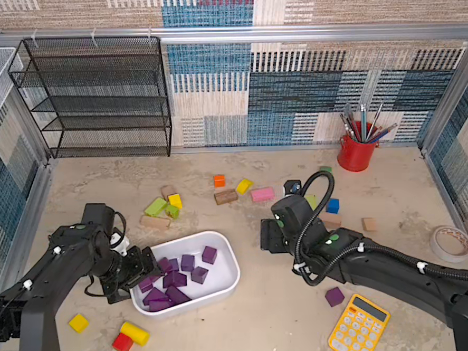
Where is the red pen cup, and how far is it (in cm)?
(353, 155), 115.9 cm
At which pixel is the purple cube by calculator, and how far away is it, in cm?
(335, 296), 91.4 cm
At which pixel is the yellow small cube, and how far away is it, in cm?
(79, 323), 89.0 cm
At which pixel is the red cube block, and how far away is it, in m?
(122, 344), 0.854 m
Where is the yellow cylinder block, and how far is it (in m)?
(137, 334), 0.860 m
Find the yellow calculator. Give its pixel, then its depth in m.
(360, 330), 0.868 m
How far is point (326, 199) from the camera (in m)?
0.682
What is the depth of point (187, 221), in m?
1.066
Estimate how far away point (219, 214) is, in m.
1.089
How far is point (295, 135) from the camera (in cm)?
124.8
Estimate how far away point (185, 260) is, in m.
0.957
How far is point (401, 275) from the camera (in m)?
0.542
